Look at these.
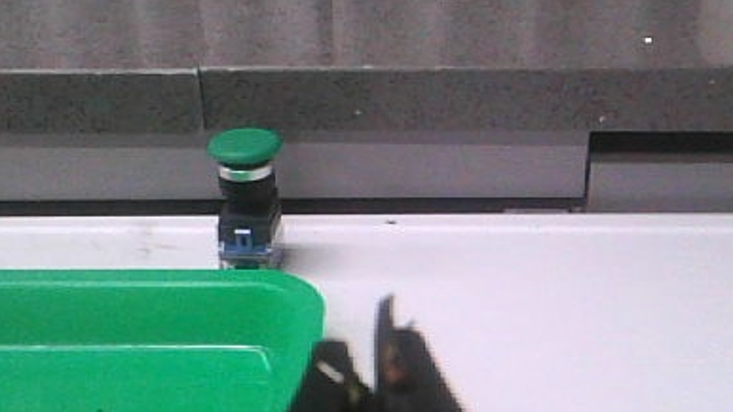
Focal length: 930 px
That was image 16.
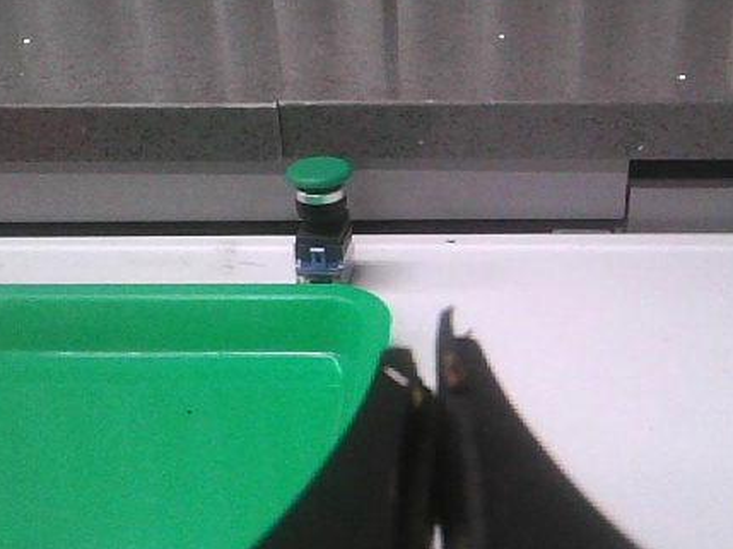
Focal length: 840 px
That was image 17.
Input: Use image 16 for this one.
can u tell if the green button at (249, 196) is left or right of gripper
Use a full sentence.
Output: The lateral correction needed for the green button at (249, 196) is to the left.
